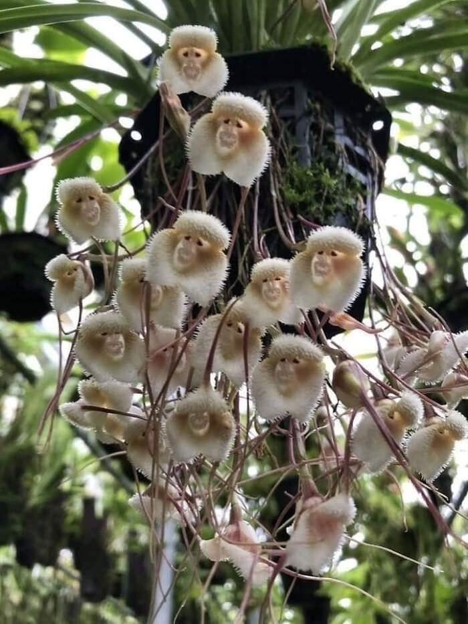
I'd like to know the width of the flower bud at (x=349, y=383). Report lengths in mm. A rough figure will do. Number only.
21

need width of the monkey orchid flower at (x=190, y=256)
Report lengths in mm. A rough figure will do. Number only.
45

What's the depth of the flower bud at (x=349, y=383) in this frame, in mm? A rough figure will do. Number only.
608

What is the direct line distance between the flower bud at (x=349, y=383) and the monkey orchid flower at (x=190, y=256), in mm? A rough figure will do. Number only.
117

